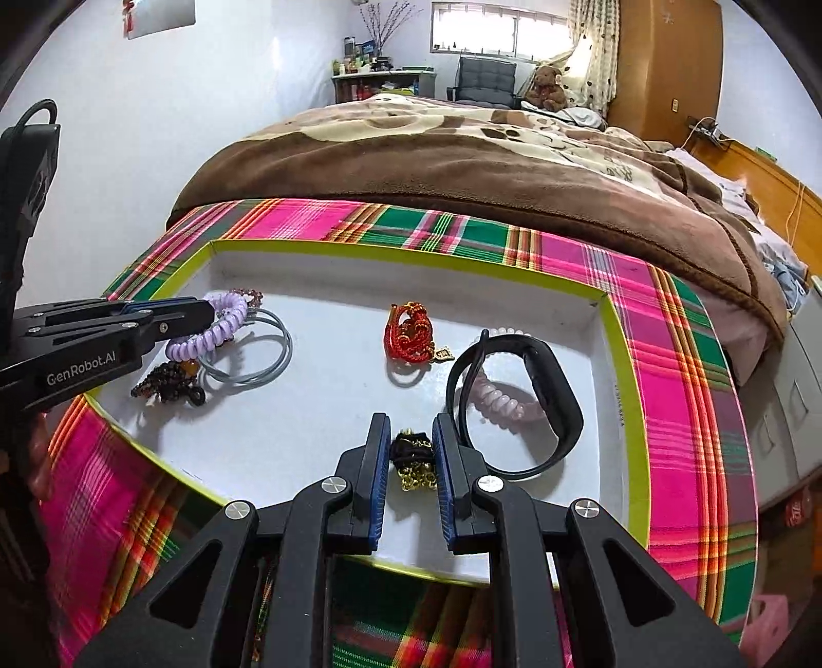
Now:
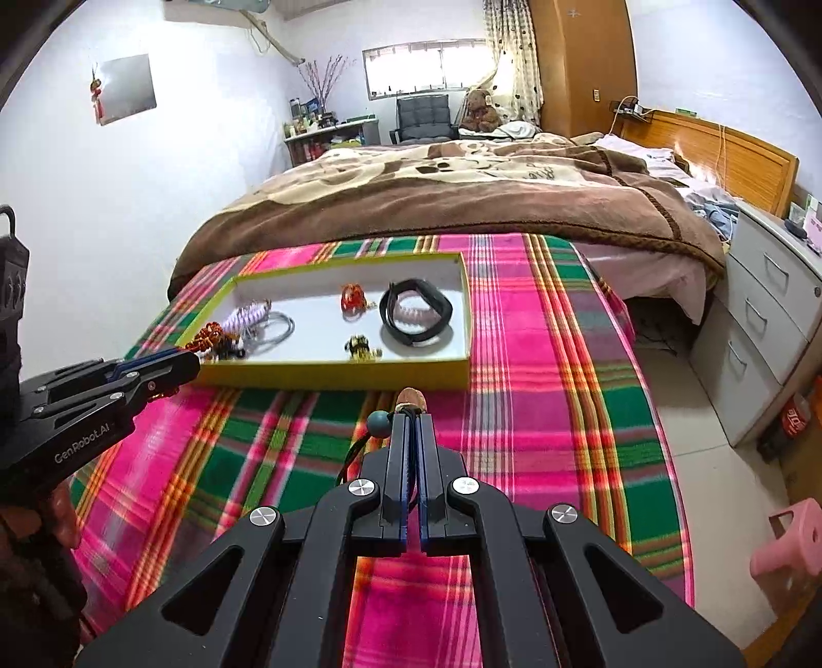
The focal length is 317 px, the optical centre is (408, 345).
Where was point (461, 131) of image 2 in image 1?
[523, 104]
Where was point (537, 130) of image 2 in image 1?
[603, 122]
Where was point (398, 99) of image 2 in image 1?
[462, 57]
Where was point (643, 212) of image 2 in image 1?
[727, 255]
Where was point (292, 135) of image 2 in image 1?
[340, 73]
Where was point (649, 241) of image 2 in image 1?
[729, 290]
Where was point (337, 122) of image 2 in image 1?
[392, 68]
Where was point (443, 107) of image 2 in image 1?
[509, 76]
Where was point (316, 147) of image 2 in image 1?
[364, 89]
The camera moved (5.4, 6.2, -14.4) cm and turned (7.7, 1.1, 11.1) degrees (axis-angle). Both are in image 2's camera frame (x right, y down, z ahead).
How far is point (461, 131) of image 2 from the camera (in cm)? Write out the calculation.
Same point in image 1: (523, 104)
Lens distortion: too large to triangulate
Depth by eye ≈ 207.7 cm
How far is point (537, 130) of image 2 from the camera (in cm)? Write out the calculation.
Same point in image 1: (603, 122)
Lens distortion: too large to triangulate
Depth by eye ≈ 202.5 cm
